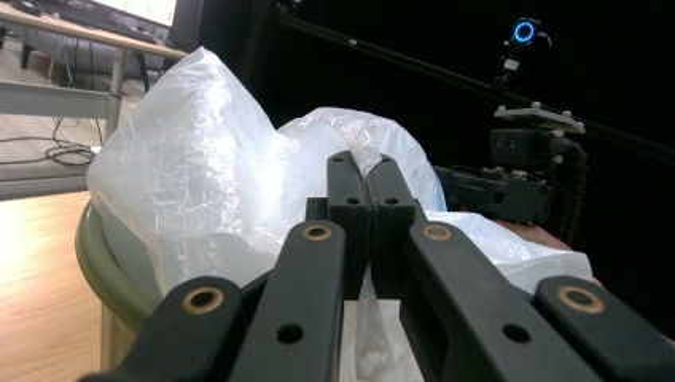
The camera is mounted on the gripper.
please estimate depth for the green bin
Give it in cm. Round it.
14 cm
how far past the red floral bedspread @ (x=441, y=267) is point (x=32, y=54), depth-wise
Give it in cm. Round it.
red floral bedspread not found
Give me the range from the camera to point (x=81, y=183). Give it in cm. Round it.
168 cm
